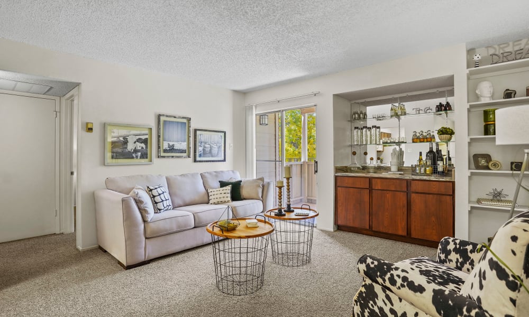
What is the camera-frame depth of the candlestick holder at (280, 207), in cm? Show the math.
Edges: (281, 185), (280, 216)
Real span parallel to the image plane ~ 36.2 cm
Span in pixels = sqrt((281 - 280)**2 + (216 - 185)**2) = 31 px
Focal length ~ 270 px
Depth = focal length * real span / span in pixels = 270 * 36.2 / 31 = 315.3 cm
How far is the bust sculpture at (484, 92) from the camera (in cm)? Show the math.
Edges: (484, 80), (484, 101)
Real span parallel to the image plane ~ 24.9 cm
Span in pixels = 101 - 80 = 21 px
Depth = focal length * real span / span in pixels = 270 * 24.9 / 21 = 320.1 cm
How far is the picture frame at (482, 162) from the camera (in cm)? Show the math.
Edges: (472, 160), (492, 160)
Real span parallel to the image plane ~ 23.7 cm
Span in pixels = 492 - 472 = 20 px
Depth = focal length * real span / span in pixels = 270 * 23.7 / 20 = 319.9 cm
